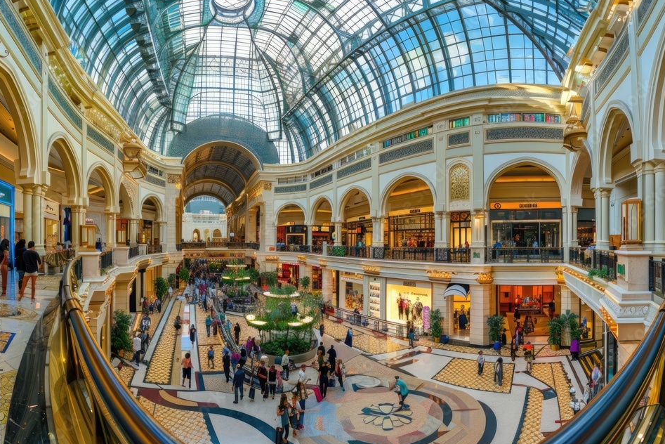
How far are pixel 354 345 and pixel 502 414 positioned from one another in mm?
7781

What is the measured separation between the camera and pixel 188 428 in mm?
9334

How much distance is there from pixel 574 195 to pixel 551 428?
1105 cm

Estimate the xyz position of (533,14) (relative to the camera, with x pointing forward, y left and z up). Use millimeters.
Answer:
(16083, -8110, 8377)

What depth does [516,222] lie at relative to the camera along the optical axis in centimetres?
2008

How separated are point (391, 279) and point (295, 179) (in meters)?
15.7

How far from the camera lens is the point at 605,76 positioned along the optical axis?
10.6m

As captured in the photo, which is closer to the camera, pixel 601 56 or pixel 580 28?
pixel 601 56

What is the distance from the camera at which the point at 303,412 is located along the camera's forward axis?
967 cm

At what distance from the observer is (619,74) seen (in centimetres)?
943

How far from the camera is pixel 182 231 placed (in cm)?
7086

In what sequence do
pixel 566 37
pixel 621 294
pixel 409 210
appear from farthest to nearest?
pixel 409 210
pixel 566 37
pixel 621 294

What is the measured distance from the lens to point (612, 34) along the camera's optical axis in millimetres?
10041

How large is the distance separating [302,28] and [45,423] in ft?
93.8

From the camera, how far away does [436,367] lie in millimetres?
14153

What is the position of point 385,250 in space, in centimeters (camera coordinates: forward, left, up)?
(2070, -276, -150)

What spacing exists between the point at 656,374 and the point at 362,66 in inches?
968

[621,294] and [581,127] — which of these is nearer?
[621,294]

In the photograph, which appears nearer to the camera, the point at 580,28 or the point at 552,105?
the point at 580,28

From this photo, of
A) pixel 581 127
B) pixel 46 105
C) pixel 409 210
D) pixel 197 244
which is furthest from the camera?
pixel 197 244

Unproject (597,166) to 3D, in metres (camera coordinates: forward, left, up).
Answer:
(11.65, -7.79, 1.62)

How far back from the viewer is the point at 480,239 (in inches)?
684

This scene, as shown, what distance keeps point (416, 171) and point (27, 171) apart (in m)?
15.4
